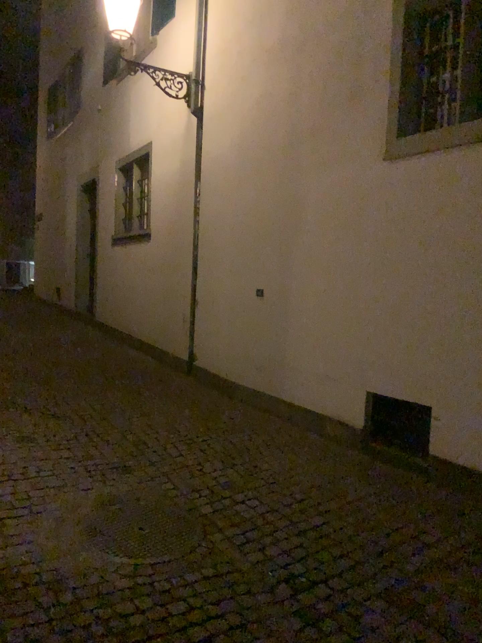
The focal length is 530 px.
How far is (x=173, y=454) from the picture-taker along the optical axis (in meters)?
4.29

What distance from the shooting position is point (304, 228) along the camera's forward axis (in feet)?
16.3

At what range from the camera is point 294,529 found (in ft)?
10.5

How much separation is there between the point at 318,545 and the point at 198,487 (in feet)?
3.36

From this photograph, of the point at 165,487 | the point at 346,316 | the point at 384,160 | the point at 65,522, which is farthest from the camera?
the point at 346,316

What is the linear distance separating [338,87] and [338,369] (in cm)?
243

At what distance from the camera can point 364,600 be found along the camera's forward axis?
99.8 inches

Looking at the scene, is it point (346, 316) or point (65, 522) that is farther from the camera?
point (346, 316)

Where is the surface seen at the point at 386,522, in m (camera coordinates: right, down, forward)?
(0.89, 1.26, 3.23)

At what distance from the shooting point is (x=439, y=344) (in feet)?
12.5

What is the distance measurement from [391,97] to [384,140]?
0.35m

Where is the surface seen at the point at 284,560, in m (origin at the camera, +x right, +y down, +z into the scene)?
(0.24, 1.32, 2.88)

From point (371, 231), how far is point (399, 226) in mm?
272

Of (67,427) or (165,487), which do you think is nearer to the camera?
(165,487)

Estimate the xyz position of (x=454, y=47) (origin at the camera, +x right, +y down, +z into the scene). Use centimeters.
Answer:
(151, -187, 375)

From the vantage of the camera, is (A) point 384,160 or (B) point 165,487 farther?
(A) point 384,160

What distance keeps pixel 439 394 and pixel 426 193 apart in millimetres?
1458

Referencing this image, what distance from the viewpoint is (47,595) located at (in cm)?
246

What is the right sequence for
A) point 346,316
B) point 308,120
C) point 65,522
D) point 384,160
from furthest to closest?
1. point 308,120
2. point 346,316
3. point 384,160
4. point 65,522

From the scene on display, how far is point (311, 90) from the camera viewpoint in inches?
190

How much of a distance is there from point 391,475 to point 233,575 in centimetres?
162

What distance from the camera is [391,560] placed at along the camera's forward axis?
2.84 m

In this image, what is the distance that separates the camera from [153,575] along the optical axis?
268 cm
